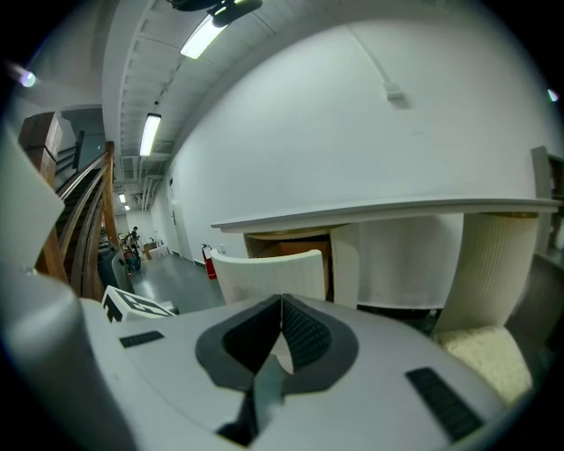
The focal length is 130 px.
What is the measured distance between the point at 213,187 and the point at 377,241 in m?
1.561

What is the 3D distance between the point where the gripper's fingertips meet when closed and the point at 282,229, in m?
0.129

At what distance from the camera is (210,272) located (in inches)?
60.73

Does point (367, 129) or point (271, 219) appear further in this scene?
point (367, 129)

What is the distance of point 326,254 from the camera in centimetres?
28.5

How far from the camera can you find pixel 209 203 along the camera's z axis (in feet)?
4.772

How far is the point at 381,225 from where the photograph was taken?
0.595 meters

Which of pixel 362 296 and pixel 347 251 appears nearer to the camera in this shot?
pixel 347 251

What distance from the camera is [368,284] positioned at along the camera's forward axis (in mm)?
677

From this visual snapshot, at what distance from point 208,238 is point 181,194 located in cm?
112.0

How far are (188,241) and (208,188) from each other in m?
1.385

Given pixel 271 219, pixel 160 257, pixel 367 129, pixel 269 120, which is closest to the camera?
pixel 271 219

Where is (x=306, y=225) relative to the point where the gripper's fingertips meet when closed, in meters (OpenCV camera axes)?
(0.044, -0.055, 0.103)

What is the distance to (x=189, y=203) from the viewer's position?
71.21 inches

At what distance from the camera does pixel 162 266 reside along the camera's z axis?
7.743ft

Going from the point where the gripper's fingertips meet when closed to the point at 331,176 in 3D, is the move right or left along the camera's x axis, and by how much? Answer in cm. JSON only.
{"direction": "right", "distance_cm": 28.3}

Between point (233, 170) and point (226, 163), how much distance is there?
14.5 centimetres

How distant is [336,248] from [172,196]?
3.362 metres

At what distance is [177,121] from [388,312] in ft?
11.485

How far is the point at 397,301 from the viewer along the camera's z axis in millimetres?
589

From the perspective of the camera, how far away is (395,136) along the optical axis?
0.479 metres

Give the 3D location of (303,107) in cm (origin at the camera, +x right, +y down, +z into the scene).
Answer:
(13.2, -77.1, 68.9)

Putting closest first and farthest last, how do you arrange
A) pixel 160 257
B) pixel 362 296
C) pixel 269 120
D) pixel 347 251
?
pixel 347 251 < pixel 362 296 < pixel 269 120 < pixel 160 257

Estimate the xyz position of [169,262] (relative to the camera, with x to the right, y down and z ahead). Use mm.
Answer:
(-2687, 868, 2516)

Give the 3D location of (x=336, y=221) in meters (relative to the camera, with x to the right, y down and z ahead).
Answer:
(0.080, -0.007, 0.193)

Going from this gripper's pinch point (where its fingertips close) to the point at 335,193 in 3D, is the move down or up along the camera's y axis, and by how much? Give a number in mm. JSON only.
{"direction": "up", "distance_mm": 240}

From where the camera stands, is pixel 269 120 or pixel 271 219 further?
pixel 269 120
